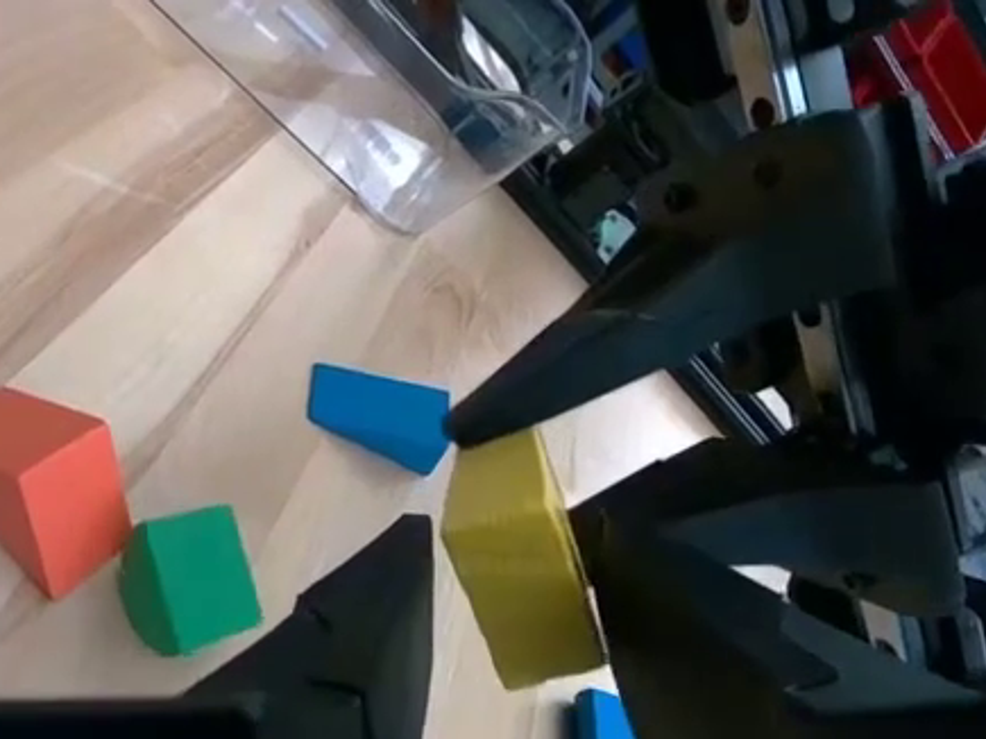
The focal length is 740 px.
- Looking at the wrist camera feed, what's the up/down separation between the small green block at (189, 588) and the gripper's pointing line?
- 0.064 m down
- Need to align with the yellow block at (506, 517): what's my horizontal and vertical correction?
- 0.002 m left, 0.009 m up
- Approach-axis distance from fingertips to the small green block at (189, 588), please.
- Roughly 0.080 m
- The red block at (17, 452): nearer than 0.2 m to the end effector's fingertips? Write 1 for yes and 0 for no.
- 1
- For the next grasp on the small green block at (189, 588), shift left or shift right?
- Left
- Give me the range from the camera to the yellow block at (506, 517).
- Roughly 0.096 m
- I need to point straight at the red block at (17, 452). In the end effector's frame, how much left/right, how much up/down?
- 0.122 m left, 0.021 m down
